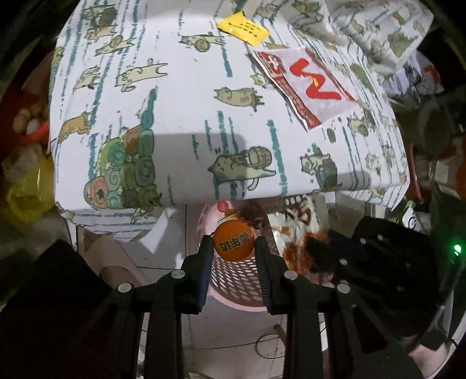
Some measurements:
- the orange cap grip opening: 2.8 cm.
